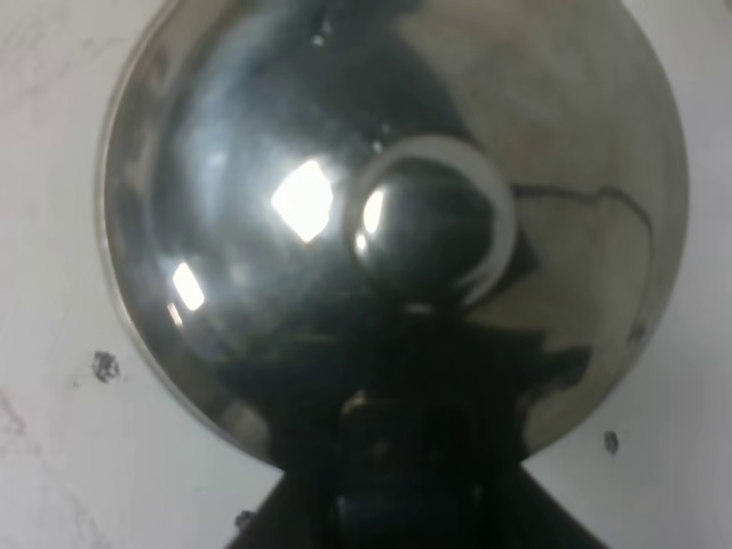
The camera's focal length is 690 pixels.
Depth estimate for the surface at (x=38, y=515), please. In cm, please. Close to 25.6 centimetres.
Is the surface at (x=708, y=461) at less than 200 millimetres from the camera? No
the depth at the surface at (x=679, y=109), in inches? The surface at (x=679, y=109) sits about 13.5 inches away.
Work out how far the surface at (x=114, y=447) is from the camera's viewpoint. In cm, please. It's roughly 26.5 centimetres from the lens.
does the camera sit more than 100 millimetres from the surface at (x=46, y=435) Yes
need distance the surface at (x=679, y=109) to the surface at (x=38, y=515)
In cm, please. Straight line: 33.1 centimetres.
